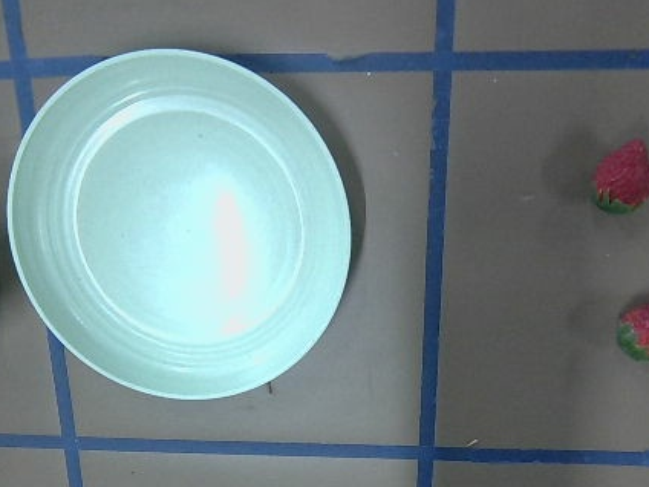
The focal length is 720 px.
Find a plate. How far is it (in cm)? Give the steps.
Pixel: (179, 222)
Endpoints: (179, 51), (179, 397)
Size in pixels = 397 − 51 = 346 px
Physical size ≈ 19.4 cm
Distance = focal length × physical size / size in pixels = 720 × 19.4 / 346 = 40.4 cm
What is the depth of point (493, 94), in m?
0.388
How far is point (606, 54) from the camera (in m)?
0.377
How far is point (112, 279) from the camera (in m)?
0.431
